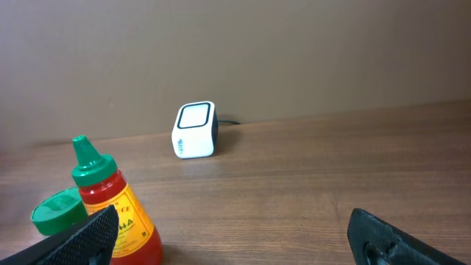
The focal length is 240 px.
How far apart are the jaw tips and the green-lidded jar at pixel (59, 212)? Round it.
30 cm
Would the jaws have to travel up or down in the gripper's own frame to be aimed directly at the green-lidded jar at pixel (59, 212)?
down
